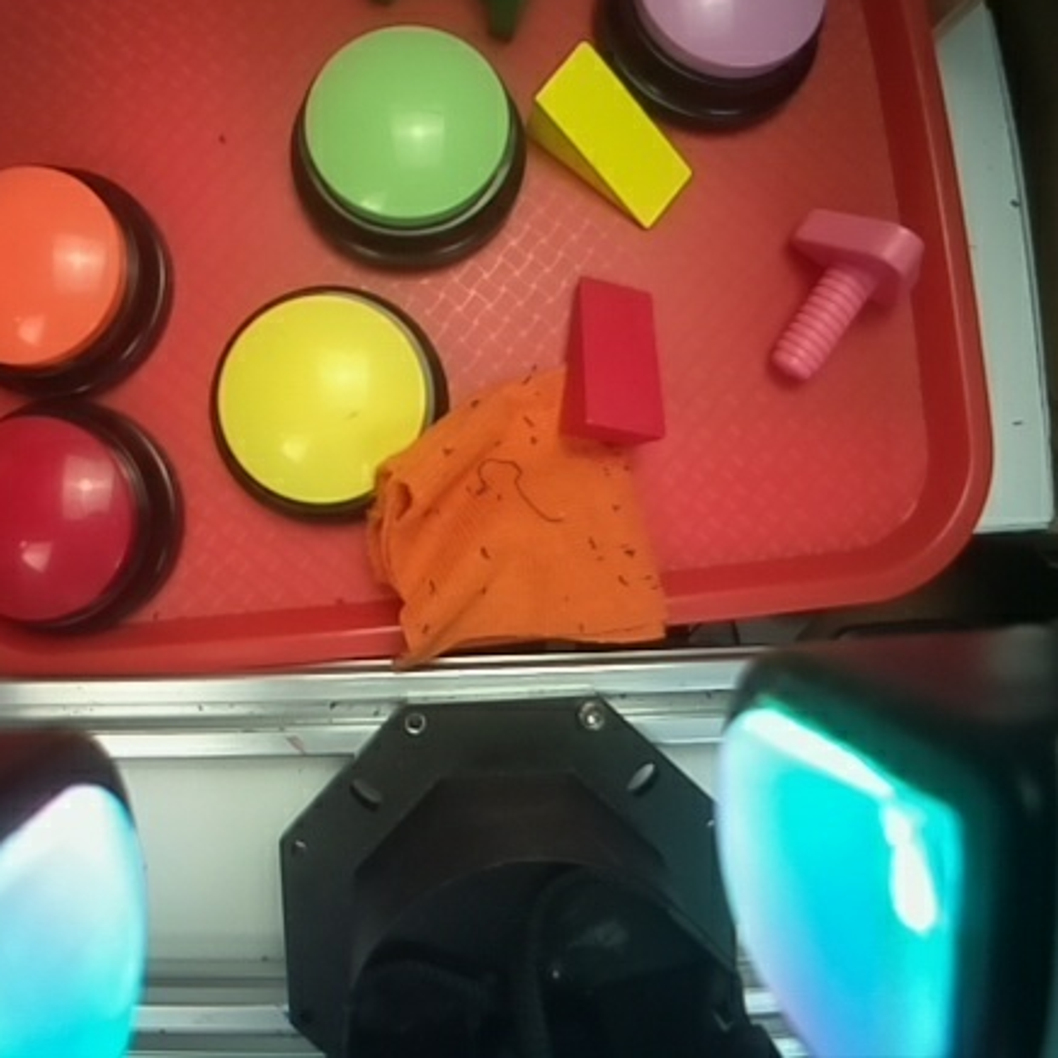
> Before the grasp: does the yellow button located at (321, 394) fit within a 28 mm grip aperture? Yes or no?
No
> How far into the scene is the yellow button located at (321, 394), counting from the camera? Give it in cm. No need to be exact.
27
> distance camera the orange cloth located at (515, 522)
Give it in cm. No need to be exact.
27
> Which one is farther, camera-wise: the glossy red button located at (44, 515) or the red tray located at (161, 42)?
red tray
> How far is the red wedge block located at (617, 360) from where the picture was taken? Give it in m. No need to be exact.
0.28
